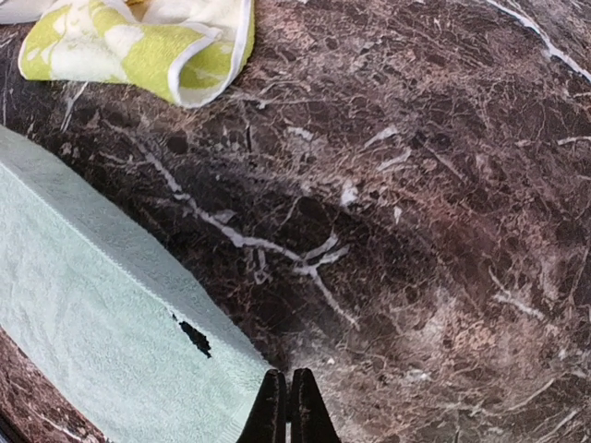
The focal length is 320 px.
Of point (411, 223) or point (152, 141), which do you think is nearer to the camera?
point (411, 223)

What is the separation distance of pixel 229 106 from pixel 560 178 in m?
0.231

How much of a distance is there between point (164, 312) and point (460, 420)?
0.684 ft

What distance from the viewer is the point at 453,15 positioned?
0.566 ft

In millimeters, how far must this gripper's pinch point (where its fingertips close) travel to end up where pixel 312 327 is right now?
89

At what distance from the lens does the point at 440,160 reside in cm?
17.3

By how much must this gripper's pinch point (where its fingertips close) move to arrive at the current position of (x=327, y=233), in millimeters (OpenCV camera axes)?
(23, -45, 88)

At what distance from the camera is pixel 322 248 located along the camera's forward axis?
0.181 m

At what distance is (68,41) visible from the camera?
0.628 feet

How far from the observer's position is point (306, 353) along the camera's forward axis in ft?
0.591

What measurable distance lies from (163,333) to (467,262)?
19.2 centimetres

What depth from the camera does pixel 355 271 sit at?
0.584 ft

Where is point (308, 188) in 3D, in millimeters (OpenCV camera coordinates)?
(13, -19, 183)

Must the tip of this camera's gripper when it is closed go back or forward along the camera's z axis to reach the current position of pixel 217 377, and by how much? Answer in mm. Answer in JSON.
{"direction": "forward", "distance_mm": 82}

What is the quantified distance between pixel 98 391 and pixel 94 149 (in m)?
0.192

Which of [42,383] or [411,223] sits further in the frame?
[42,383]

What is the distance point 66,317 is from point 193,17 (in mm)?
249

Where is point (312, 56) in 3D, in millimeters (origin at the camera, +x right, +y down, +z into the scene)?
(17, -107, 186)

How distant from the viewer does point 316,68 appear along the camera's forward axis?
0.185 meters

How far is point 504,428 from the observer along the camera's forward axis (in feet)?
0.515

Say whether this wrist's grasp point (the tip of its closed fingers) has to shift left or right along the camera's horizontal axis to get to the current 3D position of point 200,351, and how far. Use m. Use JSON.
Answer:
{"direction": "left", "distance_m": 0.053}

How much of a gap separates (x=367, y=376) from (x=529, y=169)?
17.0cm

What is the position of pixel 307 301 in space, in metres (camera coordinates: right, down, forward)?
(0.012, 0.046, 0.181)

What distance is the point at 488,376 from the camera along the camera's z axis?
162 mm
